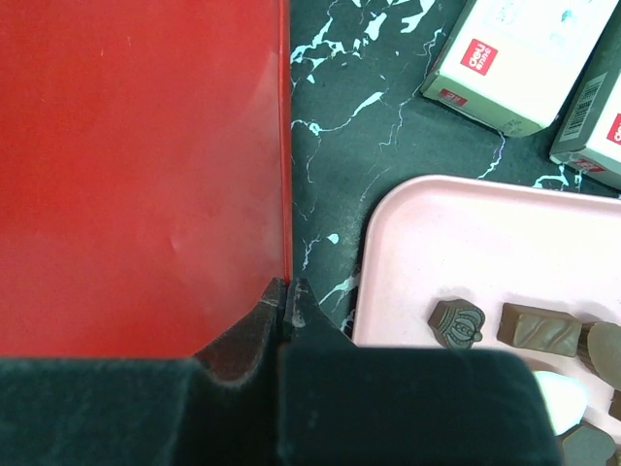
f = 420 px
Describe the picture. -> A dark gripper is over a green marbled surface, with a glossy red object on the left, small boxes at the top right, and a pink tray of chocolate-like pieces at the lower right.
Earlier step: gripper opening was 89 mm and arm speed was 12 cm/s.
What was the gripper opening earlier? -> 89 mm
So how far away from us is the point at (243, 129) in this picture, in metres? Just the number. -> 0.198
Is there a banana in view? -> No, there's no banana.
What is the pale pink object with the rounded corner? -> It is a tray holding small molded pieces.
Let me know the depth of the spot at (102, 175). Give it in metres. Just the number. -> 0.207
